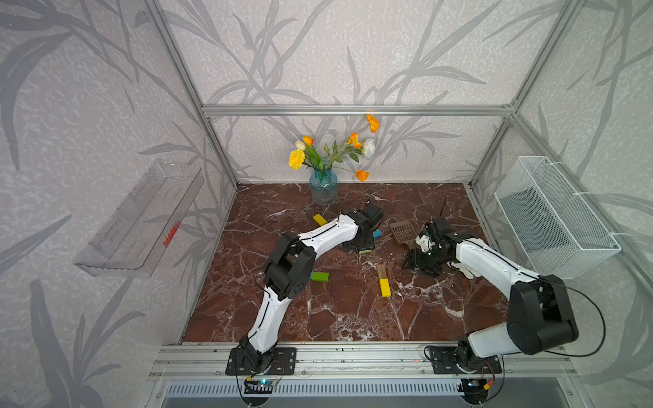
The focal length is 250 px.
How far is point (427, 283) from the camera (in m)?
0.910
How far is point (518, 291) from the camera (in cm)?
44.3
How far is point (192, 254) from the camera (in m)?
0.940
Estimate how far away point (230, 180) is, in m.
1.217
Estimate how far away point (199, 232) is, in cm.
99.2
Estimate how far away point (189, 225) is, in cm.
92.9
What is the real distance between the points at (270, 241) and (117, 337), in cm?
51.5
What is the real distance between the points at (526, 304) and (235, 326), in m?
0.808
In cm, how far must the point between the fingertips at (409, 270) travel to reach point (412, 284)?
7.2
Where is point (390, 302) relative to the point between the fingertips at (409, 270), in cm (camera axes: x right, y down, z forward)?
-6.5, 10.9, -0.5
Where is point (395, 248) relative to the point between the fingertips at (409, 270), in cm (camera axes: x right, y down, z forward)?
-2.1, -5.6, 13.4
